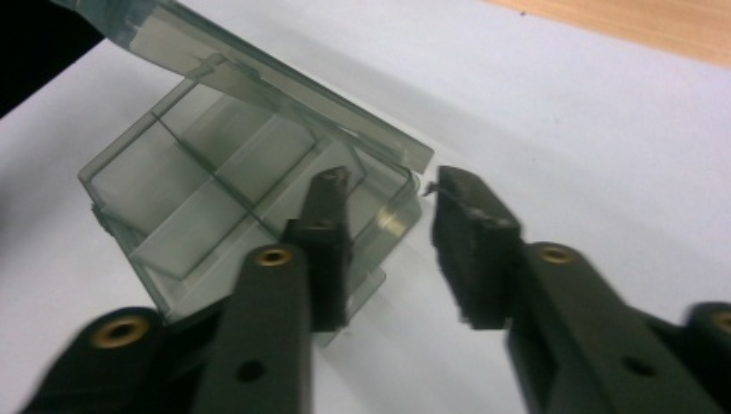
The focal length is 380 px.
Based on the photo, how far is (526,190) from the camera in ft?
0.653

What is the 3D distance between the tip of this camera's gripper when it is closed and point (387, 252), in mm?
89

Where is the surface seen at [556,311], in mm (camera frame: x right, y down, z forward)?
(31, 17, 60)

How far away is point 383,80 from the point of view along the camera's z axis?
270mm

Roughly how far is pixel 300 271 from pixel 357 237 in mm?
97

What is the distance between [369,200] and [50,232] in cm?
26.5

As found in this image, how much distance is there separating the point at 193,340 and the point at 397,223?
13.3 centimetres

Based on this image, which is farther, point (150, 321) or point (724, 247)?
point (724, 247)

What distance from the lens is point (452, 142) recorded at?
0.228 m

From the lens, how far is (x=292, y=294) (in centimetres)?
6.6

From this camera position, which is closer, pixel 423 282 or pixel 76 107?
pixel 423 282

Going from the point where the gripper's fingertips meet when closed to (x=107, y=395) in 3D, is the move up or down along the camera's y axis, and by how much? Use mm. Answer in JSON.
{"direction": "down", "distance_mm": 19}

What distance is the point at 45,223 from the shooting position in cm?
30.5

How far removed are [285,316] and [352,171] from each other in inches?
6.55

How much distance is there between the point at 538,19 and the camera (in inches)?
9.98

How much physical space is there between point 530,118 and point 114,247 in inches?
11.52

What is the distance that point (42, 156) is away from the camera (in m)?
0.355

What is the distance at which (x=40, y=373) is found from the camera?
23.3 cm

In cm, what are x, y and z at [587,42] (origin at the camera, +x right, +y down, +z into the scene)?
(13.9, -10.3, 23.3)

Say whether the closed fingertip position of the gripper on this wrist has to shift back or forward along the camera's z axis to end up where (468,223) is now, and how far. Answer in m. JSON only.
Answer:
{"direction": "back", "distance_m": 0.030}

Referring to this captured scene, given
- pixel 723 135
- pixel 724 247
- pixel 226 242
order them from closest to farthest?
pixel 724 247, pixel 723 135, pixel 226 242

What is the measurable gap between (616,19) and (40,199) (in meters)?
0.479

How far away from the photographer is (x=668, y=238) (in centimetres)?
16.8

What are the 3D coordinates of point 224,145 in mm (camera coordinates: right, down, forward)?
(-99, -43, 265)

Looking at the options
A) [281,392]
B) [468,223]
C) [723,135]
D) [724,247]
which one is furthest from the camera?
[723,135]

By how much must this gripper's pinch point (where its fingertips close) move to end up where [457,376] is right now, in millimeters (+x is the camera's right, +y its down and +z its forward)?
(33, 70, 55)

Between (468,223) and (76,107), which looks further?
(76,107)
